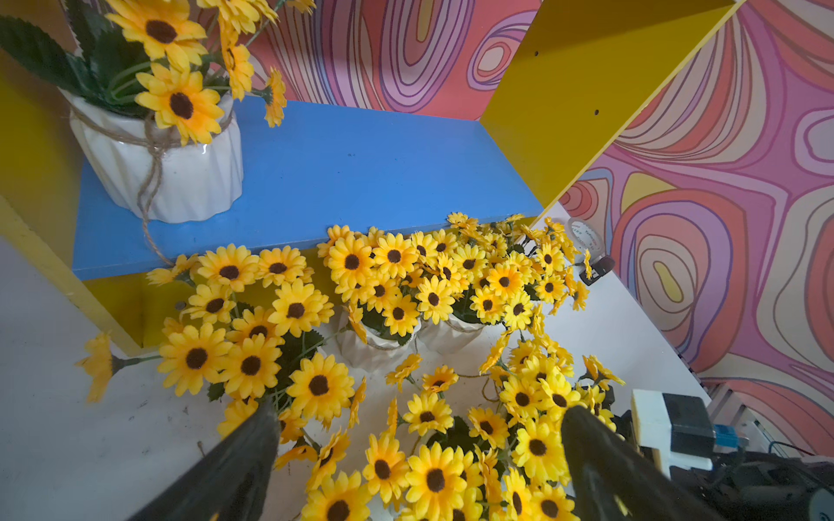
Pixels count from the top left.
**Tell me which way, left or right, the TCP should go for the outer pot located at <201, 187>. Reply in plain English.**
Relative to the gripper, the outer pot located at <201, 187> is on the left.

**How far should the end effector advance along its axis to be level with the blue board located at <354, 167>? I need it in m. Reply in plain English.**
For the fingertips to be even with the blue board located at <354, 167>, the arm must advance 0.276 m.

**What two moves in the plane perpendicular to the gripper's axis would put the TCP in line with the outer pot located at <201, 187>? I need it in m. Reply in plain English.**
Aligning the claw with the outer pot located at <201, 187> in the gripper frame takes 0.157 m to the left and 0.035 m up.

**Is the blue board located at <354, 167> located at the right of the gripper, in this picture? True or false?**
False.

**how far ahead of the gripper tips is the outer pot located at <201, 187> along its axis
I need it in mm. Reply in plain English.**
The approach-axis offset between the TCP and the outer pot located at <201, 187> is 146 mm.

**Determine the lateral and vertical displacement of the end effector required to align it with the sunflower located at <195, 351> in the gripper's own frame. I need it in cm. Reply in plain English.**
The sideways and vertical offset from the gripper's axis to the sunflower located at <195, 351> is 13.1 cm to the left and 3.5 cm down.

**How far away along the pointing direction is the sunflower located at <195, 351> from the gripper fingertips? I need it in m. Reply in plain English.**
In the gripper's forward direction, the gap from the tips to the sunflower located at <195, 351> measures 0.066 m.

